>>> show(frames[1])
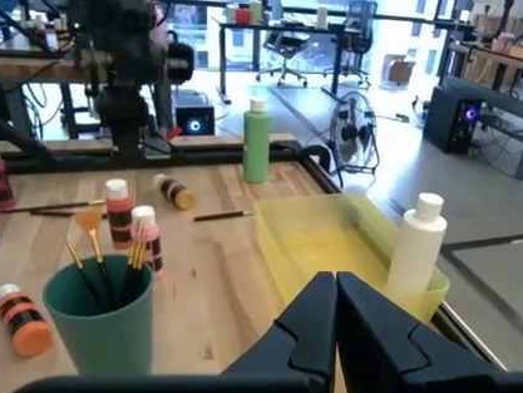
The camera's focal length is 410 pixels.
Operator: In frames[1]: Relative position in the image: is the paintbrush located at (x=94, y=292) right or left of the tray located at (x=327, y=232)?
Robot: left
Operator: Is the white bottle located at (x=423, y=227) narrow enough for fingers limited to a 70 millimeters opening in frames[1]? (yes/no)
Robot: yes
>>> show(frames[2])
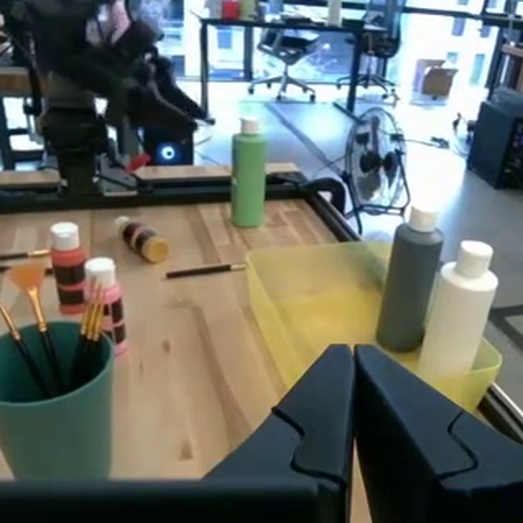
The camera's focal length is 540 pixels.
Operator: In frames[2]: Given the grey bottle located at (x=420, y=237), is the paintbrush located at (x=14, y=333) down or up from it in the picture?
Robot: down
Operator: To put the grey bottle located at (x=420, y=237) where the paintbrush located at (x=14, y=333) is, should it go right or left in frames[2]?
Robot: left
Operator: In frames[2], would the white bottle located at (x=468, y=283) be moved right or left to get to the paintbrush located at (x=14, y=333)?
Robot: left
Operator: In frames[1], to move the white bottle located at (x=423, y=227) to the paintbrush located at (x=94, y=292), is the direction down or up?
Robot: down
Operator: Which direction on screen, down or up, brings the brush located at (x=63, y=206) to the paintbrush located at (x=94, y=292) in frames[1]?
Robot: down
